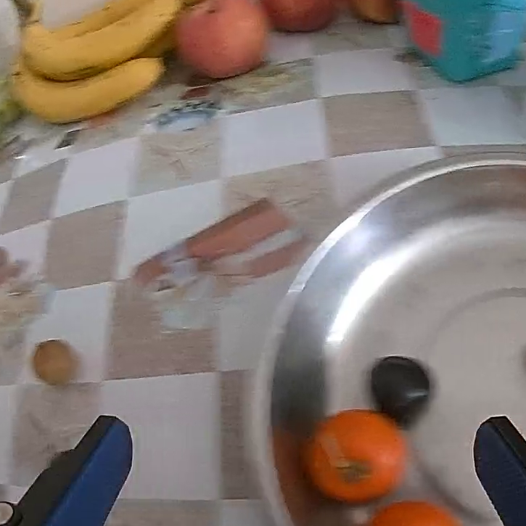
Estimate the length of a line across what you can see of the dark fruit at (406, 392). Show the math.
True span ≈ 2.8 cm
Endpoints: (371, 369), (428, 406)
Span in the image = sqrt((428 - 371)^2 + (406 - 369)^2) = 68 px
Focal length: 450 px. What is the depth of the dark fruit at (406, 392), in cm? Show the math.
Depth = focal length * true span / span in the image = 450 * 2.8 / 68 = 18.5 cm
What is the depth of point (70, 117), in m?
0.33
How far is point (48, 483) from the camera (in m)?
0.08
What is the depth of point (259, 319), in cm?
21.9
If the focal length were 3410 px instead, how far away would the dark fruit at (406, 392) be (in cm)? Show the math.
Depth = focal length * true span / span in the image = 3410 * 2.8 / 68 = 140.4 cm
